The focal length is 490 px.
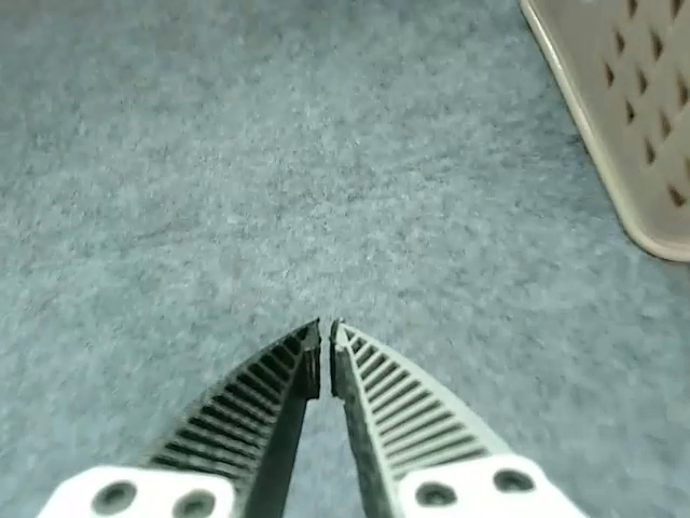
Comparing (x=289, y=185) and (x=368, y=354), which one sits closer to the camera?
(x=368, y=354)

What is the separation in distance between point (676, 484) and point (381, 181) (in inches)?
5.81

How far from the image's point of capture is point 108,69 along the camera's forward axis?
29.6cm

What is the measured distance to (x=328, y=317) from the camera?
7.80 inches

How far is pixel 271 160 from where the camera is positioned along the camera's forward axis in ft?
0.77

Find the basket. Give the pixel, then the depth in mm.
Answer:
(636, 130), 166 mm

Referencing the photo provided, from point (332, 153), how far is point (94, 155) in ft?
0.46

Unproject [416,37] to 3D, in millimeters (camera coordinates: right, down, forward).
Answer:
(36, -104, 233)

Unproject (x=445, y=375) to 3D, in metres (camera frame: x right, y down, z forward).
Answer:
(0.038, 0.043, 0.177)

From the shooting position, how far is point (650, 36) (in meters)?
0.15

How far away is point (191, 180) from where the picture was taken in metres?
0.24

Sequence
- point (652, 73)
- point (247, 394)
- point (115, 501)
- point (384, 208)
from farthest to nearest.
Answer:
point (384, 208)
point (652, 73)
point (247, 394)
point (115, 501)

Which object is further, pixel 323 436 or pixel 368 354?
pixel 323 436

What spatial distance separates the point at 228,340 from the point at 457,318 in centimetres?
9.6

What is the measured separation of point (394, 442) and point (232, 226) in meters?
0.16

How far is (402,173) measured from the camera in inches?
8.33

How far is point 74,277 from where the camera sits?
0.24 metres

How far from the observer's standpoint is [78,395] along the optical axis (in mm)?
217
